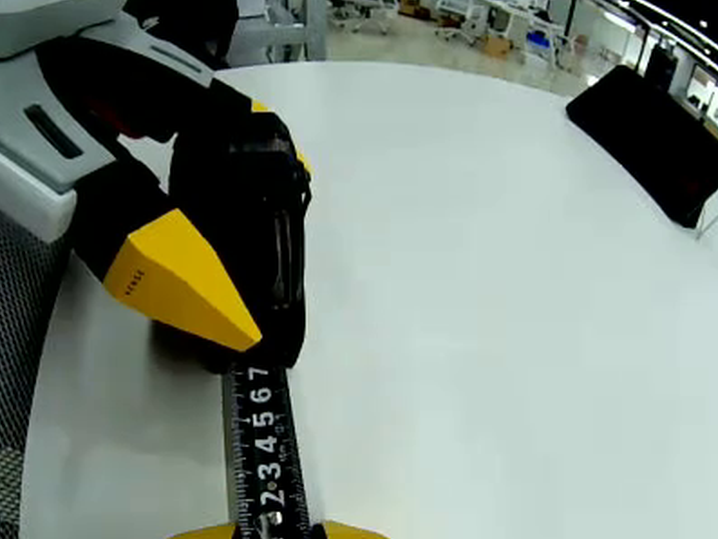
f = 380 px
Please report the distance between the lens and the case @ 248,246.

Approx. 12.0 centimeters

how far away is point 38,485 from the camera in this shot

Approx. 9.8 centimeters

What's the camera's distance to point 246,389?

Approx. 12.7 centimeters

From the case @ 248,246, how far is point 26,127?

Approx. 8.3 centimeters

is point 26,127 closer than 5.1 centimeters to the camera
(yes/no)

No

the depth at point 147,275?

Approx. 9.7 centimeters

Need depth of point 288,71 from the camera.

Approx. 41.2 centimeters

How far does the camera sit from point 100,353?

Approx. 14.6 centimeters

